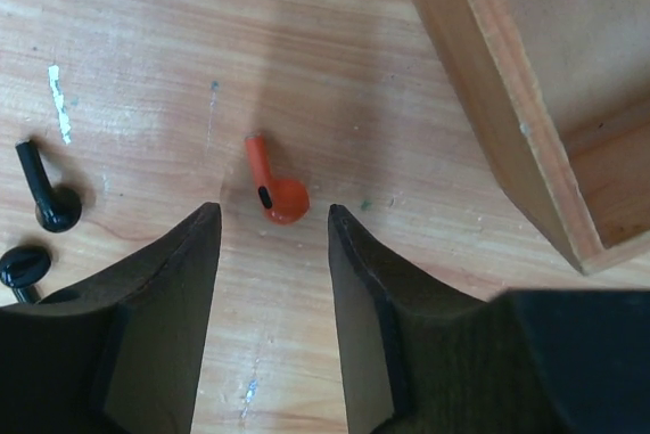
Which vertical line of a 3x3 composition grid lies farther from the black earbud near 24,265: right or left?
[A] right
[B] left
Answer: [A] right
If a pointer landed on the black earbud near 24,265 when it was meant for the orange earbud near 285,197, which direction would correct it, left or right?
[A] left
[B] right
Answer: [B] right
